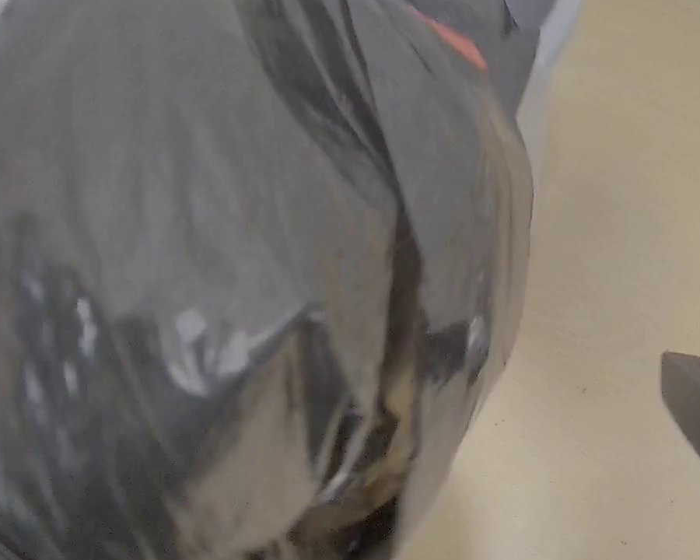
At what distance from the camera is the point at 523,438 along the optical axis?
286 millimetres

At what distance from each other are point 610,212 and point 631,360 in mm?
133

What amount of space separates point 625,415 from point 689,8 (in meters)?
0.529

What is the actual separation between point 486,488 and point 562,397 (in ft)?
0.290

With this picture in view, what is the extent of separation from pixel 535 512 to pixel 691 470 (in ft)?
0.385

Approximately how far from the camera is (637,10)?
0.360 m

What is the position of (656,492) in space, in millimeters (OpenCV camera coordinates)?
(200, 170, 232)

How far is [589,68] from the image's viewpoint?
1.184 feet

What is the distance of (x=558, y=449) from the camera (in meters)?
0.272

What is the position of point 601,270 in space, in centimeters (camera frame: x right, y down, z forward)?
(20.6, 0.1, 29.7)

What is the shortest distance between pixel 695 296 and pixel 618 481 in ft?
0.521

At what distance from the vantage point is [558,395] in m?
0.285

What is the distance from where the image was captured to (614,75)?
0.346 m

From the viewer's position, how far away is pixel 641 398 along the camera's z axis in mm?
257

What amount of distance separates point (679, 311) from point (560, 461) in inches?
5.95

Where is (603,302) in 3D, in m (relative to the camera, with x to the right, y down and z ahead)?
(0.200, 0.028, 0.289)

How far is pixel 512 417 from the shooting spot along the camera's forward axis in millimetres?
293

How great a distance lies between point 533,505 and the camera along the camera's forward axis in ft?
0.878
